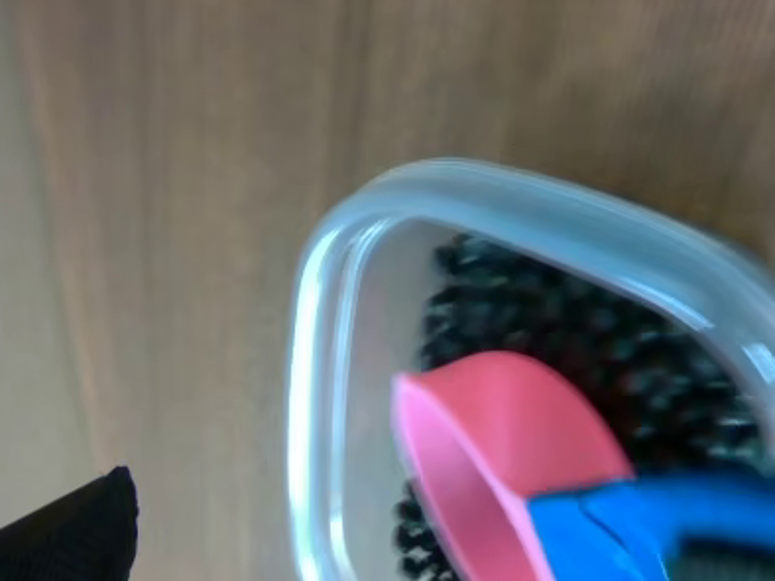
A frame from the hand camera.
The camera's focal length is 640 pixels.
how far is the pink scoop in front of gripper along the direction its pointing 3.7 centimetres
Does the pink scoop lie left or right of the jaws? right
